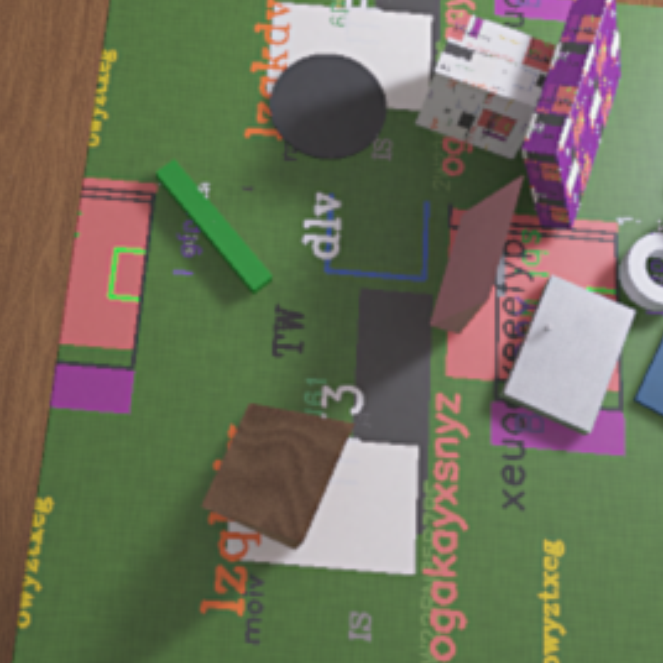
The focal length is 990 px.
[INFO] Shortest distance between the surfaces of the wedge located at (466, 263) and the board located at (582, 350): 4 centimeters
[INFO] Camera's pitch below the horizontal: 74°
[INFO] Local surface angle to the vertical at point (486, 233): 15°
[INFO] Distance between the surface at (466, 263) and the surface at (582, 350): 11 centimeters
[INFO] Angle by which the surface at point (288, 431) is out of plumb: 41°
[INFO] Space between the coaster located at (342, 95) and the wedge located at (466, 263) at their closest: 9 centimeters
